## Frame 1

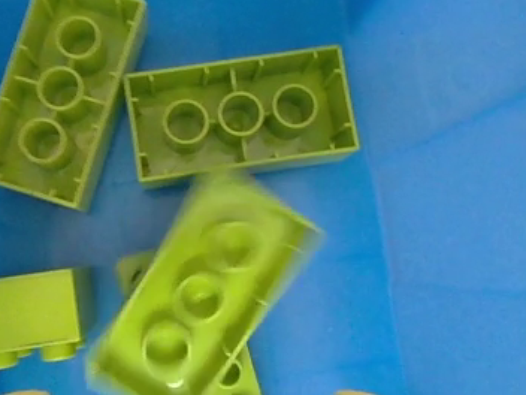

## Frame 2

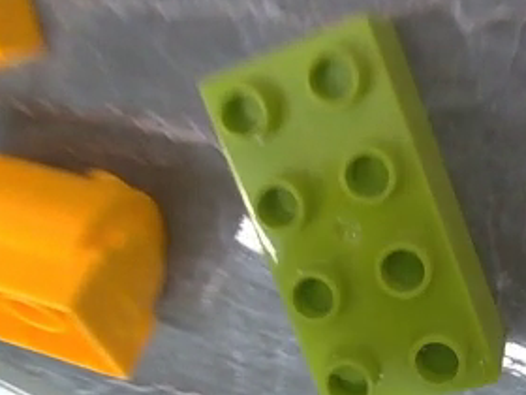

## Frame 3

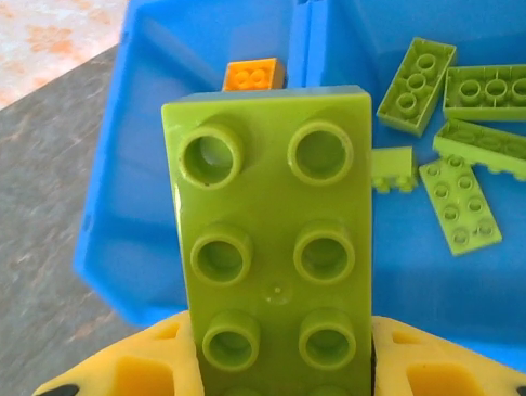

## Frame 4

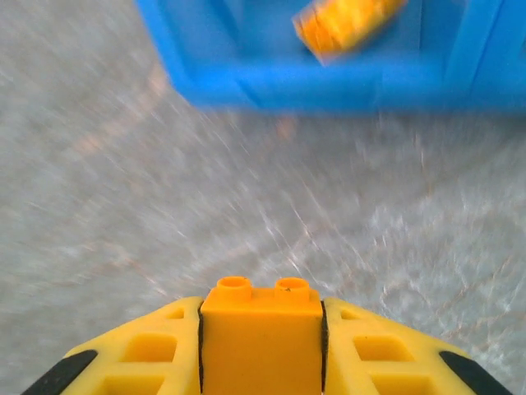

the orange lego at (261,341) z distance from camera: 0.077 m
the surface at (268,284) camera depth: 0.212 m
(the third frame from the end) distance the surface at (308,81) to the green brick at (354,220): 0.023 m
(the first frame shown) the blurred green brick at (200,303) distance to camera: 0.156 m
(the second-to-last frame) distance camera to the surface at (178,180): 0.067 m
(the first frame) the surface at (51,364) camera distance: 0.174 m
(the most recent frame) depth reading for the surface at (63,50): 0.282 m
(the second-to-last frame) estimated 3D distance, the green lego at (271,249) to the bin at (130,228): 0.256 m
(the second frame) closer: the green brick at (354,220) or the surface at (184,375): the green brick at (354,220)
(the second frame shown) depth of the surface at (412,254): 0.117 m
